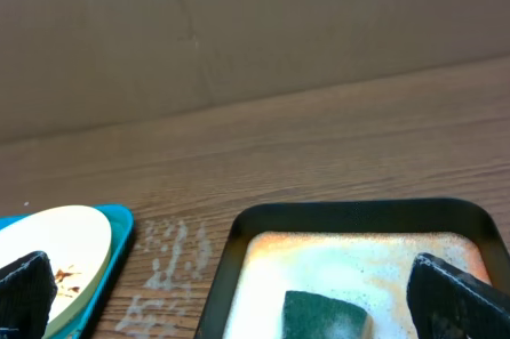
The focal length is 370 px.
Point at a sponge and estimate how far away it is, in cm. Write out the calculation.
Position in the image: (326, 319)
Opposite edges: (283, 317), (367, 317)
Span in pixels = 367 - 283 = 84 px
Actual span ~ 5.1 cm
Distance from the camera = focal length * actual span / span in pixels = 370 * 5.1 / 84 = 22.5 cm
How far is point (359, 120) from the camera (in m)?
0.49
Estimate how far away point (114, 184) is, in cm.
50.5
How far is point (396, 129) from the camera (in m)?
0.45
